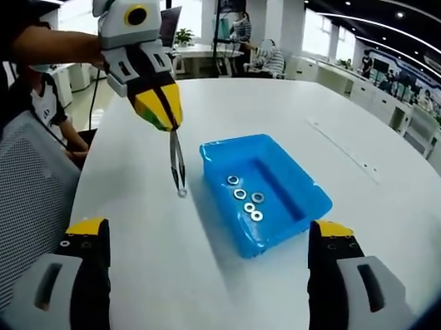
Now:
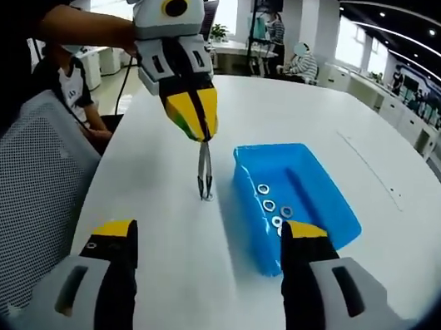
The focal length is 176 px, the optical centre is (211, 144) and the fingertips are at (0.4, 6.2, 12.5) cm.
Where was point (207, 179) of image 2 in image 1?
[180, 169]
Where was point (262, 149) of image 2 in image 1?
[228, 143]
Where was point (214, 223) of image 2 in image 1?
[190, 217]
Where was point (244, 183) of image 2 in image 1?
[214, 176]
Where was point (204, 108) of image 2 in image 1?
[169, 101]
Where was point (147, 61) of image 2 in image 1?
[114, 67]
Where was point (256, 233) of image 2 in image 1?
[230, 221]
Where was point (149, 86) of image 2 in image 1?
[118, 90]
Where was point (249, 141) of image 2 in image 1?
[215, 138]
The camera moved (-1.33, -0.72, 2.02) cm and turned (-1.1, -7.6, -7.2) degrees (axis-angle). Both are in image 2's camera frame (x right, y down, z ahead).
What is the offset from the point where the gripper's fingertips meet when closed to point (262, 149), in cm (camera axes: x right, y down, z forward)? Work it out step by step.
Same point in image 1: (228, 143)
Lens distortion: too large to triangulate
Depth ≈ 24.0 cm
Right of the camera = (x − centre x) × depth / focal length = (262 − 211) × 24.0 / 176 = 7.0 cm
Down from the camera = (y − centre y) × depth / focal length = (149 − 144) × 24.0 / 176 = 0.7 cm
From the fingertips = (right, down, depth) − fingertips = (7.0, 0.7, 24.0) − (0.4, 6.2, 12.5) = (6.6, -5.5, 11.5) cm
Would the fingertips close on that exact spot? no
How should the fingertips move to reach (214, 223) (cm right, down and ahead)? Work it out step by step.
Same point in image 1: (190, 217)
Lens distortion: too large to triangulate
Depth ≈ 19.7 cm
Right of the camera ≈ 0.3 cm
Down from the camera ≈ 9.5 cm
From the fingertips = (right, down, depth) − fingertips = (0.3, 9.5, 19.7) − (0.4, 6.2, 12.5) = (-0.1, 3.3, 7.2) cm
Would the fingertips close on that exact spot? no
